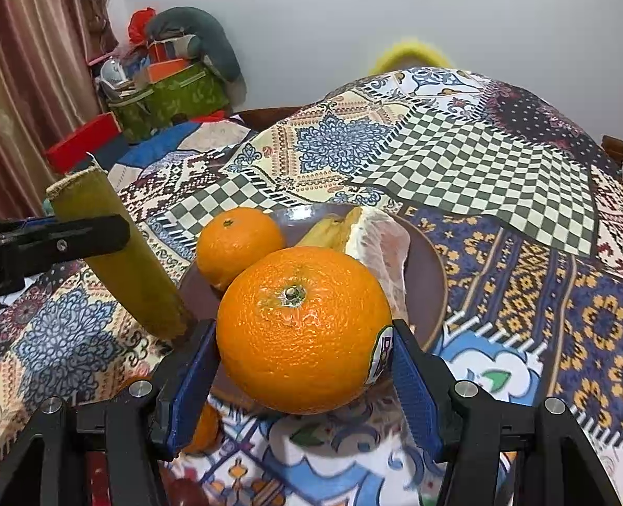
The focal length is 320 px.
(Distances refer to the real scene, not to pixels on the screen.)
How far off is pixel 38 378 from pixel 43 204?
1.672 m

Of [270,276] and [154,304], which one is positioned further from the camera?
[154,304]

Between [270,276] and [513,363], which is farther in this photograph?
[513,363]

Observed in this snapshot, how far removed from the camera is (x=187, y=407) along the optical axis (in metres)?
0.074

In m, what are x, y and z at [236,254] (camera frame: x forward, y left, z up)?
(0.207, 0.049, -0.001)

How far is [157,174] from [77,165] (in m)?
0.752

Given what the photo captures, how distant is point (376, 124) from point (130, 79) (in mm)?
1578

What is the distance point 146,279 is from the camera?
0.157 m

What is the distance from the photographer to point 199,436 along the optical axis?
0.142 metres

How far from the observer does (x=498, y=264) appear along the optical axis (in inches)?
8.39

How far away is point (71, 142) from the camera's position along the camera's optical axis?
80.6 centimetres

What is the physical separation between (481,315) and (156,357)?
221 millimetres

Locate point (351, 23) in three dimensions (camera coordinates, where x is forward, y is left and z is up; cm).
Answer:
(108.6, -17.4, 95.0)

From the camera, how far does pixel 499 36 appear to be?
0.856 meters

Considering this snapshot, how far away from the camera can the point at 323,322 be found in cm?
9.0

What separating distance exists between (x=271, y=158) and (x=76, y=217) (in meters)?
0.273

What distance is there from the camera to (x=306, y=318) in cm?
9.1

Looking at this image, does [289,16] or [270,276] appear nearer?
[270,276]

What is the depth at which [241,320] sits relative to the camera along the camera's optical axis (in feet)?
0.313

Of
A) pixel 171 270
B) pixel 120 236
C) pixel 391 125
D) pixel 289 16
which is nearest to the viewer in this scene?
pixel 120 236

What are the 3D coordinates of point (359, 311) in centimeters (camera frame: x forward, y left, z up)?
(9.4, -1.4, -1.7)

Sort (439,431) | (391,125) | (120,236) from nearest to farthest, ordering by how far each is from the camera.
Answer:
(439,431) < (120,236) < (391,125)

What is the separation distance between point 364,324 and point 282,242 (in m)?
0.142
